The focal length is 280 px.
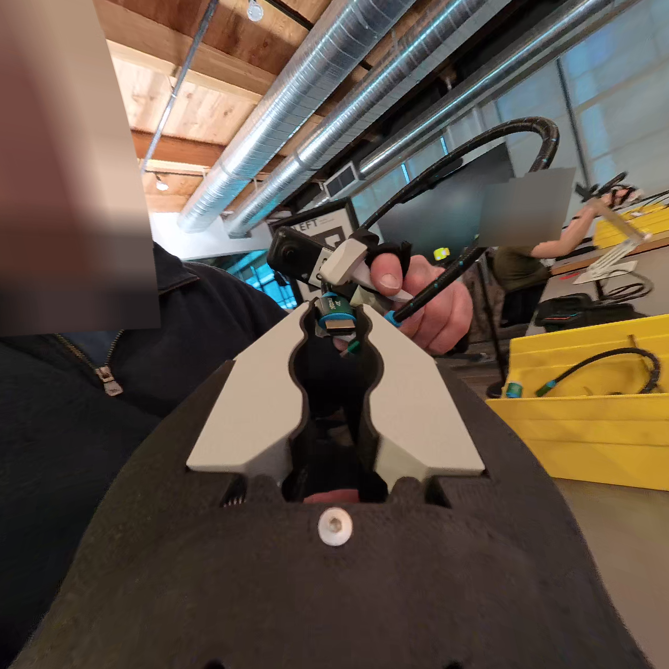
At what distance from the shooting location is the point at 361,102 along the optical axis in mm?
2947

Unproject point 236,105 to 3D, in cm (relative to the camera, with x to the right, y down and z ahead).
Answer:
(-110.5, -258.5, 316.2)

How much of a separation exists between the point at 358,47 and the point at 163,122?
72.85 inches

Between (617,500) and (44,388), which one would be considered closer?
(44,388)

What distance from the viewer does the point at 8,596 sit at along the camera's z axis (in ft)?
0.611

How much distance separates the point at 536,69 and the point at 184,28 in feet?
13.495

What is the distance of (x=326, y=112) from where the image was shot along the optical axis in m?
3.621

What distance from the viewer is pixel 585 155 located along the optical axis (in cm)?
356.9

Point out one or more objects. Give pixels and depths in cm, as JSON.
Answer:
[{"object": "green HDMI plug", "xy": [335, 314], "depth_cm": 13.8}, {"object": "yellow bin", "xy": [579, 434], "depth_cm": 27.0}]

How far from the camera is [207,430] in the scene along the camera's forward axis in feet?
0.232

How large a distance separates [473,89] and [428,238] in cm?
184.3

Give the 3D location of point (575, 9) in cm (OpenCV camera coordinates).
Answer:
(238.4, -321.6, 278.1)

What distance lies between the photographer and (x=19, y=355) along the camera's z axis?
247 millimetres

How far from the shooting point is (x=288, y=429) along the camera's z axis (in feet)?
0.234

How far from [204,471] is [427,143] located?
5547 mm

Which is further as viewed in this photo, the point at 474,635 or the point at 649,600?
the point at 649,600

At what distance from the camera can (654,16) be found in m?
2.963

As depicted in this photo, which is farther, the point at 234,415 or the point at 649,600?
the point at 649,600
